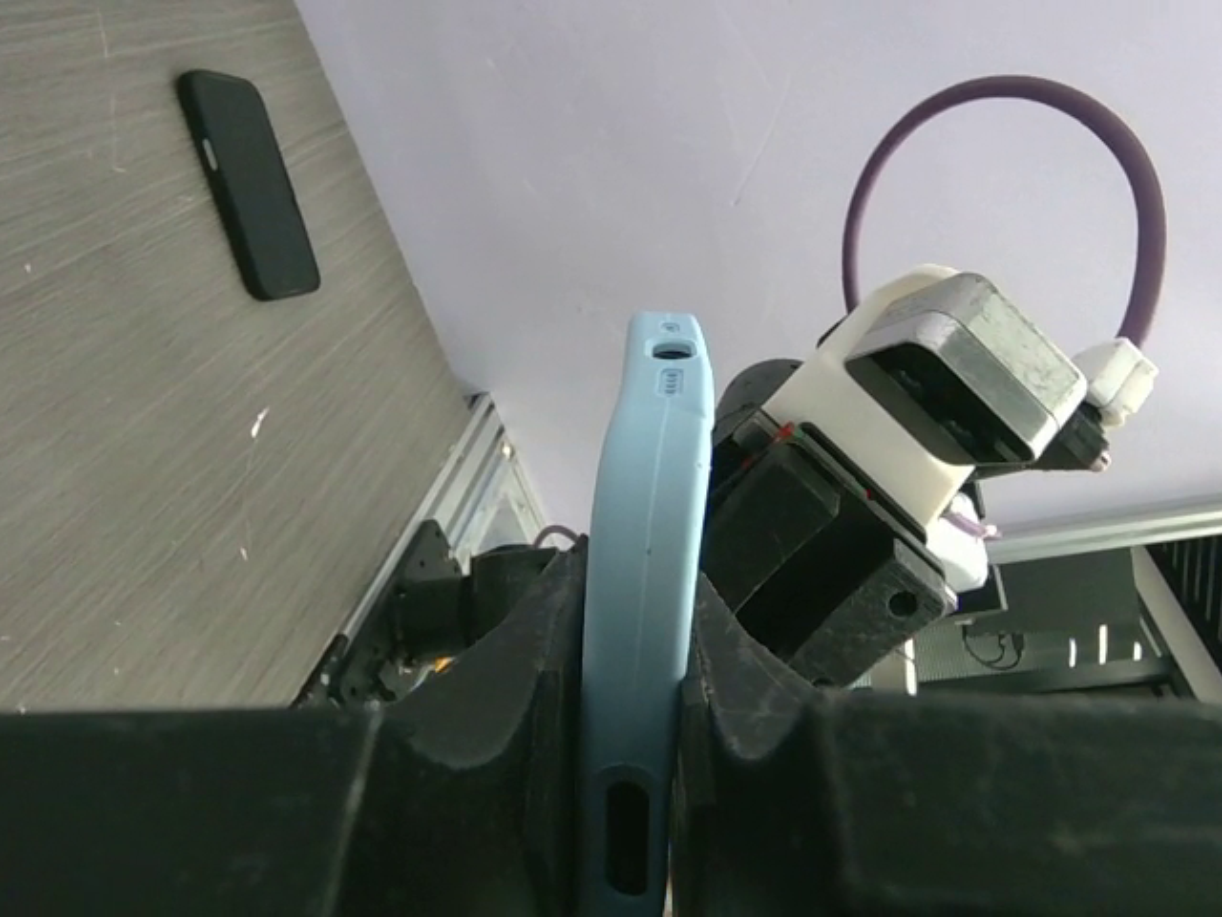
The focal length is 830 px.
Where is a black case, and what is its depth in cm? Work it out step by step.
Pixel: (231, 132)
Edges: (212, 74), (287, 297)
Apparent size = √((287 - 212)² + (297 - 74)²) = 235 px
True size ≈ 15.0 cm
Distance from the camera = focal length × true size / apparent size = 830 × 15.0 / 235 = 53.0 cm
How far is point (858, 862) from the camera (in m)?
0.030
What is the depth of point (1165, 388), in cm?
79.9
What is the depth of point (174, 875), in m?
0.030
